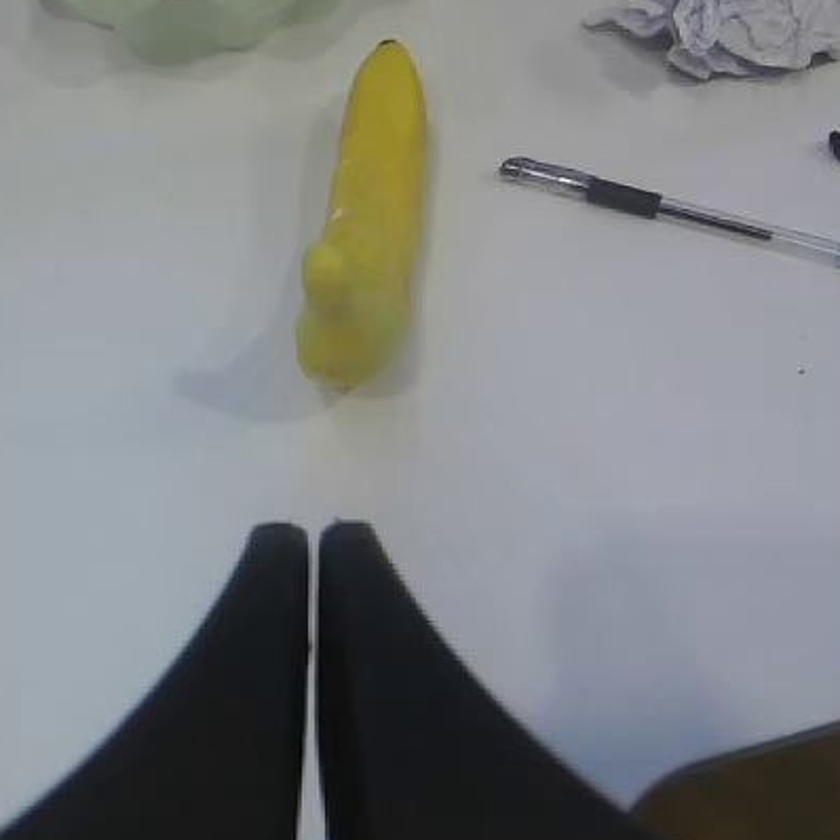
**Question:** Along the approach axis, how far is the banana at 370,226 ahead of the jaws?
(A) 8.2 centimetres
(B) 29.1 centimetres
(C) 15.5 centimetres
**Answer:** B

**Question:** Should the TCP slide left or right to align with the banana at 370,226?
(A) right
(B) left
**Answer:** A

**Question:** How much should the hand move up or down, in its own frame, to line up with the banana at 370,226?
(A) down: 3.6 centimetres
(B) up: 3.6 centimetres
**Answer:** A

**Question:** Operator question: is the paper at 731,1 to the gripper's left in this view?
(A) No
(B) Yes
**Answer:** A

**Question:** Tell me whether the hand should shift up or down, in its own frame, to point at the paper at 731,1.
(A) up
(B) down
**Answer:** A

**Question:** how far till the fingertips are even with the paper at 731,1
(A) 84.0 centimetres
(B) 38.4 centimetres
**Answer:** B

